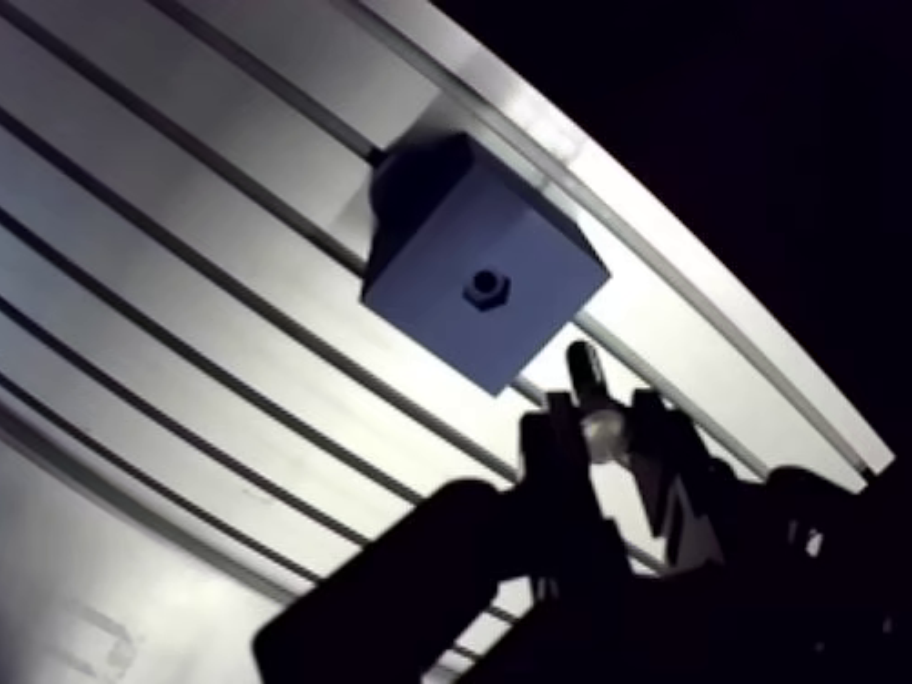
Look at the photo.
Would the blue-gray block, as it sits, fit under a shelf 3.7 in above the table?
yes
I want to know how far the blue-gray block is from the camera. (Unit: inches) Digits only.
10.9
